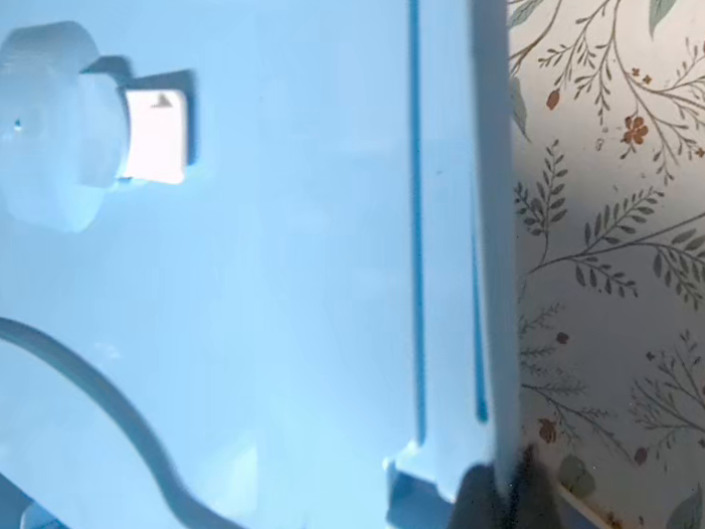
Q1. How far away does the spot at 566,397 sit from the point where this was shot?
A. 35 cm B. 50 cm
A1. A.

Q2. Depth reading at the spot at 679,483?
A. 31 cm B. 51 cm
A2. A.

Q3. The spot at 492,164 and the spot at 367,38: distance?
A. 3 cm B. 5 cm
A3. A.

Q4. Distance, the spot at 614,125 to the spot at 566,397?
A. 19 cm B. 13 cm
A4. B.

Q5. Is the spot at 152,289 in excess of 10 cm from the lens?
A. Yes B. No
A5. A.

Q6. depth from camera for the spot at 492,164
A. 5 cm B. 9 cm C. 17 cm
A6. B.

